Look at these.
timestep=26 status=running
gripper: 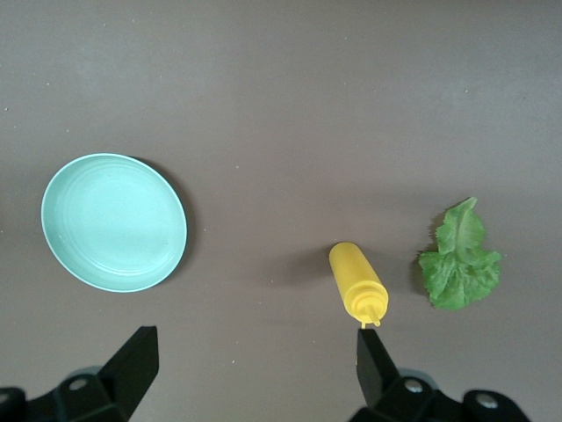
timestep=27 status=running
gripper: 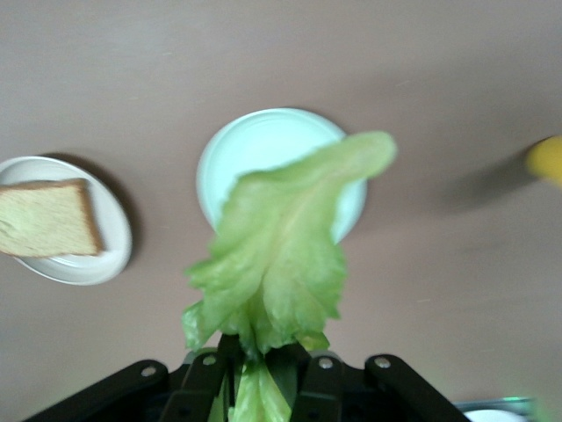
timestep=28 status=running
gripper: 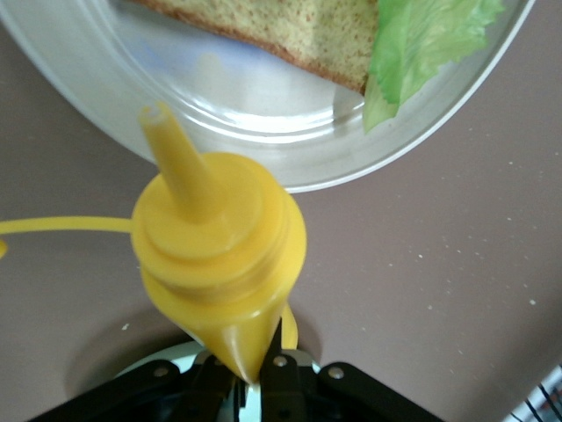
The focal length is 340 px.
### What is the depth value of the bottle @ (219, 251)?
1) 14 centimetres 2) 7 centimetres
2

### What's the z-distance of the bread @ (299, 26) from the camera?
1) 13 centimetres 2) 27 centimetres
1

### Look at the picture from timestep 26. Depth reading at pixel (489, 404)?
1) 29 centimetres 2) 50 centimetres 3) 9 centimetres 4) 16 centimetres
3

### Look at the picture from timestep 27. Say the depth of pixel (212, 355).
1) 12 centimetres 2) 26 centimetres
1

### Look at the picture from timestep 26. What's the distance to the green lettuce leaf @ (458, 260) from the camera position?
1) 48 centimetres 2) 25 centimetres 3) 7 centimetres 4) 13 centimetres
1

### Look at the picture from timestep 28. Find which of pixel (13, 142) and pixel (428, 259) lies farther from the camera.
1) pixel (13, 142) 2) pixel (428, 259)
2

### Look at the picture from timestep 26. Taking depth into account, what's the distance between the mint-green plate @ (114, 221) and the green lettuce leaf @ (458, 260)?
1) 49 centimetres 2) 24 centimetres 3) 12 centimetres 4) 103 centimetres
1

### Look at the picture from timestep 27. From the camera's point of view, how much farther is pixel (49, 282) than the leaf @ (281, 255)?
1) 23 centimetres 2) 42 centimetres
2

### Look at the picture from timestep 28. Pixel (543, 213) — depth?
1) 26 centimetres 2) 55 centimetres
1

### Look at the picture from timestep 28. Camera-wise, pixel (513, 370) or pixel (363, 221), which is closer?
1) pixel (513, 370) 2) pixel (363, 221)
2

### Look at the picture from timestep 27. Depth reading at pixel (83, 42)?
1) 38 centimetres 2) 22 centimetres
1

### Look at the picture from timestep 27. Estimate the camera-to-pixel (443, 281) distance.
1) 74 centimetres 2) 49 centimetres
2

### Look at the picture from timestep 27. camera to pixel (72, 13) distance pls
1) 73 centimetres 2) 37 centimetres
2

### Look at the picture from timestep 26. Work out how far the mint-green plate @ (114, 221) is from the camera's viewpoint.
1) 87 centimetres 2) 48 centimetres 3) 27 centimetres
2

